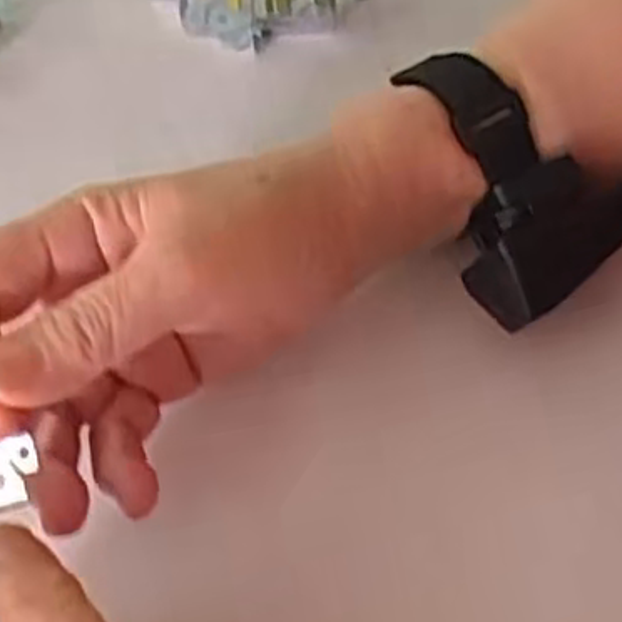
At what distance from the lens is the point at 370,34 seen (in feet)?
1.602

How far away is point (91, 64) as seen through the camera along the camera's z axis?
1.602ft

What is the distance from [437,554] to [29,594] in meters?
0.144

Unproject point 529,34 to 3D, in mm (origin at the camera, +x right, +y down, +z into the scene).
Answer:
(82, -104, 392)

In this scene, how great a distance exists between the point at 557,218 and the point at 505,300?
3.5 cm

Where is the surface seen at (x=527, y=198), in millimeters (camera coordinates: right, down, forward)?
(76, -40, 368)

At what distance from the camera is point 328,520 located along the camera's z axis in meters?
0.373

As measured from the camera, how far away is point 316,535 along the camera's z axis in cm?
37.1

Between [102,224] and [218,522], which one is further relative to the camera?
[218,522]

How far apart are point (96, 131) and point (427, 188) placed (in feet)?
0.576

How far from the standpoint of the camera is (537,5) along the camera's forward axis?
0.399m

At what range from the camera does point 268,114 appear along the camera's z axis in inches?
18.90

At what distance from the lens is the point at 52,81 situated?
0.485 meters

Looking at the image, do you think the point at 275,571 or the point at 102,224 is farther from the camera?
the point at 275,571

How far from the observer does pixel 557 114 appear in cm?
37.5

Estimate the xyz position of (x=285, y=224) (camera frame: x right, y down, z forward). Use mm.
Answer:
(-8, -27, 335)

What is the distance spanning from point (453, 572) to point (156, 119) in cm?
23.9

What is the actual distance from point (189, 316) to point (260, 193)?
0.145 feet

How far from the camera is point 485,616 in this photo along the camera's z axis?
1.179ft

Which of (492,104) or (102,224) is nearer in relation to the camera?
(102,224)

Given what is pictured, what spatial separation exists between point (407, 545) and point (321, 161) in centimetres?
13.6
